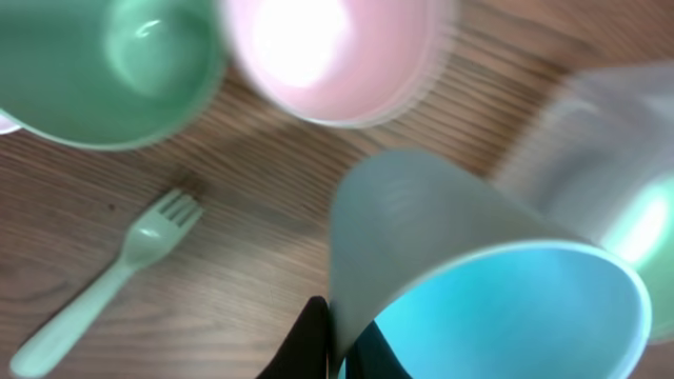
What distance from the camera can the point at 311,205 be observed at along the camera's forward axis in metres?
0.222

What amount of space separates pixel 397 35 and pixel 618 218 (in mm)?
260

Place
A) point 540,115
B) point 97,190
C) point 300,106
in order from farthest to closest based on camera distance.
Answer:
point 540,115, point 97,190, point 300,106

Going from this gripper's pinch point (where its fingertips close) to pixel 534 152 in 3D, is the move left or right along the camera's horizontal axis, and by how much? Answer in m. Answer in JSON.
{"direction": "right", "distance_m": 0.142}

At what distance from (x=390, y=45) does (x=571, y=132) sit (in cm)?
18.5

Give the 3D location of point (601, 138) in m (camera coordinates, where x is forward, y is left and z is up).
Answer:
(0.251, -0.196, 0.039)

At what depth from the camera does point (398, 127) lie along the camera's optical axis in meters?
0.218

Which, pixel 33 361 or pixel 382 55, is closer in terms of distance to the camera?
pixel 382 55

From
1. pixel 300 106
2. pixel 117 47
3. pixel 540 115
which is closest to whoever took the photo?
pixel 300 106

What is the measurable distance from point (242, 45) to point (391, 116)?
0.121 metres

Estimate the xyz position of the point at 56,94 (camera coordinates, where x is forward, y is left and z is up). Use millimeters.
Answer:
(124, 104, 36)

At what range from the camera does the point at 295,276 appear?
0.236m

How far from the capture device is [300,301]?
242mm

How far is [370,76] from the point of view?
13.5 centimetres

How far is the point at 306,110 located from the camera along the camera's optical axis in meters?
0.123

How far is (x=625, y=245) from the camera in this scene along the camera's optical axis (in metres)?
0.268

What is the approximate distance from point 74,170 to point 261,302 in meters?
0.138

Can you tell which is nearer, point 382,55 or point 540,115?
point 382,55

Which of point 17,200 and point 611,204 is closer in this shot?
point 17,200

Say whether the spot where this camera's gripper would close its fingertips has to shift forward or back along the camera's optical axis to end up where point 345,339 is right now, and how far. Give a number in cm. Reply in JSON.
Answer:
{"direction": "back", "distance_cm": 2.5}

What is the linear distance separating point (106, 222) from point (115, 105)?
82mm

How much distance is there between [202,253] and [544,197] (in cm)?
24.9

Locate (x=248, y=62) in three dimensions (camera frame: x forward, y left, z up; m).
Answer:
(0.113, 0.030, 0.043)

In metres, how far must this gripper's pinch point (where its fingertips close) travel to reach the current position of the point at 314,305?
0.012

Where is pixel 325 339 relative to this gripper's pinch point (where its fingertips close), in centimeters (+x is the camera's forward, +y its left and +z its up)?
(-2.0, 0.2, 0.1)

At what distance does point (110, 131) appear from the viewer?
122 mm

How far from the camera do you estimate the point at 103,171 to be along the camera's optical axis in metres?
0.190
